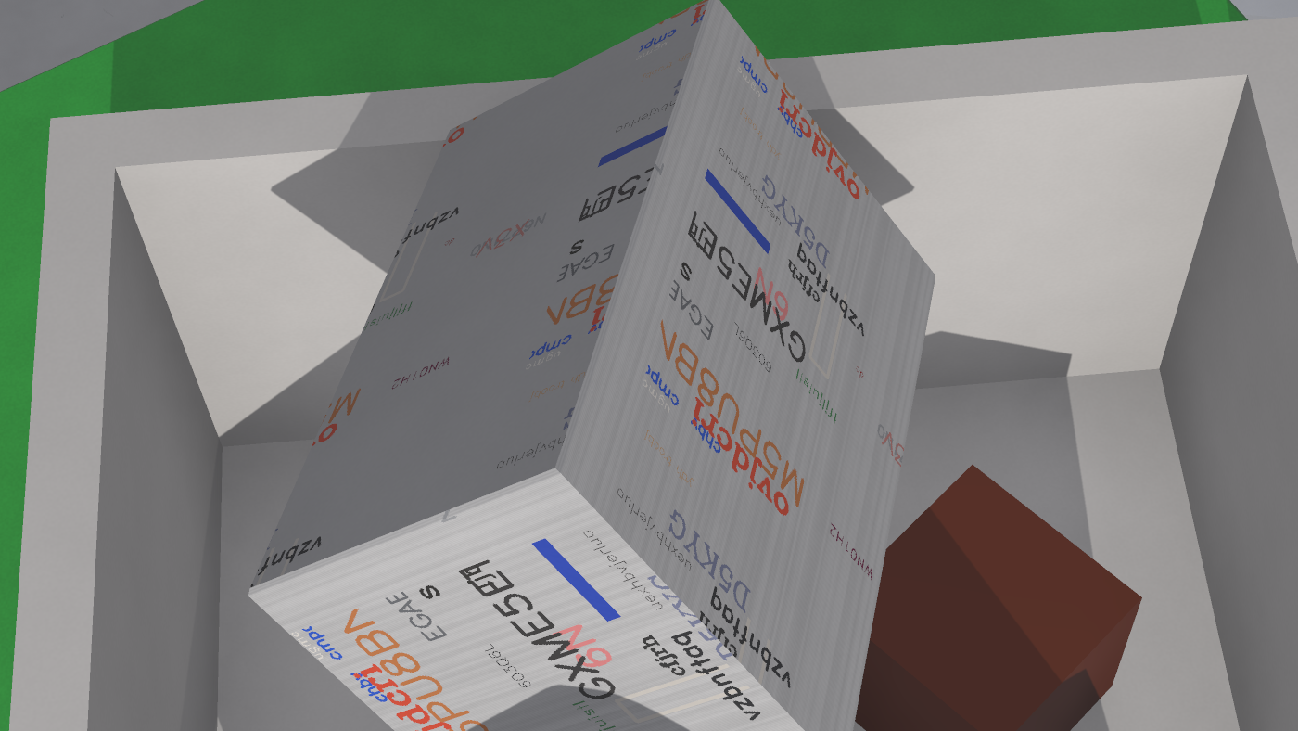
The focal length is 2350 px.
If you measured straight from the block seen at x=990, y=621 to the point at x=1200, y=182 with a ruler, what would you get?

roughly 10.7cm

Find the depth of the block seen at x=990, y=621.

Approximately 49.7cm.

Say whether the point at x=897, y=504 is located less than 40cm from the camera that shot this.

No.

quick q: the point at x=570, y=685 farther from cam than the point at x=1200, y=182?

No.

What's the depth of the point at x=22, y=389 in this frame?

About 59.3cm from the camera.

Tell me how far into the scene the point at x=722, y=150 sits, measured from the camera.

Looks like 42.6cm.

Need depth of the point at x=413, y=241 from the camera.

Depth: 45.0cm.

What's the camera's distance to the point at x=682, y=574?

The point at x=682, y=574 sits about 37.1cm away.

